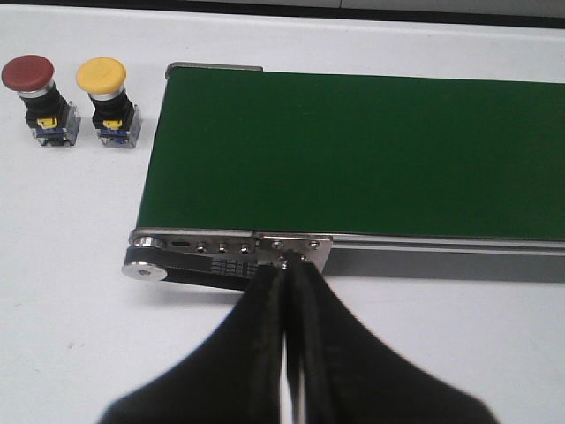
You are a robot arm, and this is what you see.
Input: Should the gripper translate right or left in the image frame to increase separation from the red button near x=28, y=72? Return JSON.
Output: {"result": "right"}
Input: Quick question: if the gripper goes left, does it move away from the yellow button near x=101, y=75? Return JSON.
Output: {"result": false}
